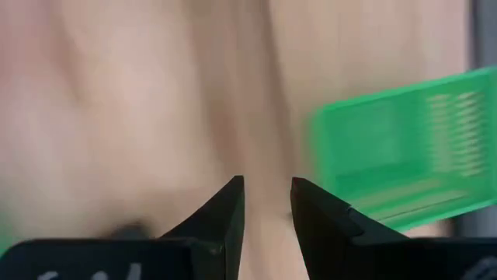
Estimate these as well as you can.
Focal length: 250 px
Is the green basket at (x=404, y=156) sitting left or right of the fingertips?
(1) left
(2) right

(2)

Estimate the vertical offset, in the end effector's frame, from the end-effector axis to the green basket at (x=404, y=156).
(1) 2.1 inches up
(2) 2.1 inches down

(2)

